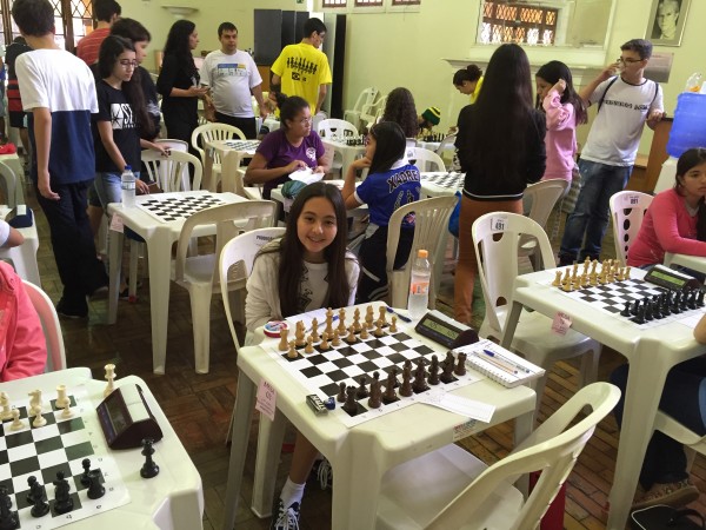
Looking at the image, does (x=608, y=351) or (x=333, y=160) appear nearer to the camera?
(x=608, y=351)

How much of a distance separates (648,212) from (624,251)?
1.16 ft

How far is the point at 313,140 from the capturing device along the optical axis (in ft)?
11.7

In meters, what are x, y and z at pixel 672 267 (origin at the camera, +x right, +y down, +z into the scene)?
(1.45, 0.01, 2.68)

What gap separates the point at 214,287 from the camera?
8.91 feet

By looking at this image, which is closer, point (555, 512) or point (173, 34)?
point (555, 512)

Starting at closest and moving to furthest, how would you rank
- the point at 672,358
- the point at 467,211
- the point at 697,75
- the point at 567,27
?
1. the point at 672,358
2. the point at 467,211
3. the point at 697,75
4. the point at 567,27

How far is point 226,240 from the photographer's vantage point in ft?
8.89

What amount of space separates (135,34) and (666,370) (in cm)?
337

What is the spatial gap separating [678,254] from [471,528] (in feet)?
5.97

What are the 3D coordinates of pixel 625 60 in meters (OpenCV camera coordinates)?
(1.76, -1.32, 3.81)

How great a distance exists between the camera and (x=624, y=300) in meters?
2.11

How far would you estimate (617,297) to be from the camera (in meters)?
2.13

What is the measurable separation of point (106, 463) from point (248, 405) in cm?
61

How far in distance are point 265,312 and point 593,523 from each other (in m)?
1.31

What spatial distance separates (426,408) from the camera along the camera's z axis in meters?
1.38

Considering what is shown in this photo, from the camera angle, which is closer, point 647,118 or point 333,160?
point 647,118

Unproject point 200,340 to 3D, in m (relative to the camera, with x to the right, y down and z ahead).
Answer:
(-0.71, 0.35, 2.73)

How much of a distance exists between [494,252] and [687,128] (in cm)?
310

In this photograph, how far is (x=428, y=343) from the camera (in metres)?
1.70

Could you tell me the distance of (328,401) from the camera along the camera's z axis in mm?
1349

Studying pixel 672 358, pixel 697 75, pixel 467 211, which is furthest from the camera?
pixel 697 75

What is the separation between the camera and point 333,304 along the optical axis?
1.97 meters
